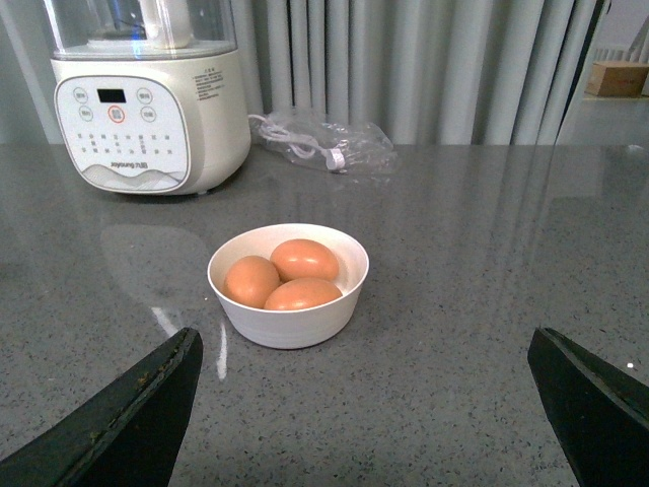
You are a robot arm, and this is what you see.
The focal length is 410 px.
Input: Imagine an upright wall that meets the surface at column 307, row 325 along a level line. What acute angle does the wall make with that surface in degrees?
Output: 15°
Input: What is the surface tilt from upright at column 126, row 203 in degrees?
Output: 90°
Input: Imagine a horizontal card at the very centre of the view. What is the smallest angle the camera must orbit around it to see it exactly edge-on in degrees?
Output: 30°
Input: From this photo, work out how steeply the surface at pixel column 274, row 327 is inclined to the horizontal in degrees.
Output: 75°
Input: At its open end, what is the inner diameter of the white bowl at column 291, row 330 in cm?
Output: 11.0 centimetres
